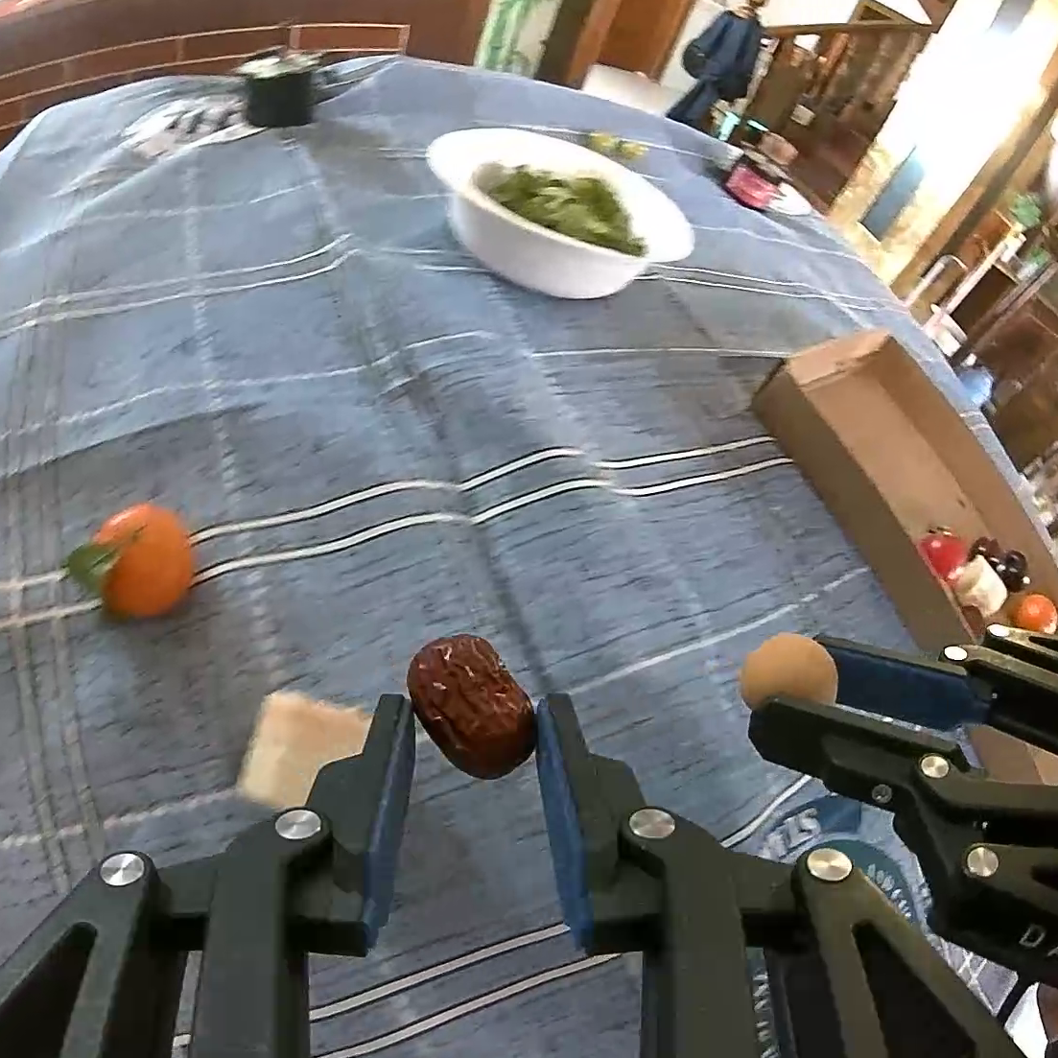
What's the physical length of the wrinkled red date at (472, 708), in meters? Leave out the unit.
0.032
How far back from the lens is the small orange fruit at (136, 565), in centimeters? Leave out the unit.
15.3
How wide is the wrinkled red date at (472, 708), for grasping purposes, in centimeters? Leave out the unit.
2.1
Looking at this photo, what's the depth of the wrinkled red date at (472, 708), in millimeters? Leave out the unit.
116
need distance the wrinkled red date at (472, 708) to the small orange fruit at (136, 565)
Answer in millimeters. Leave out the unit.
108
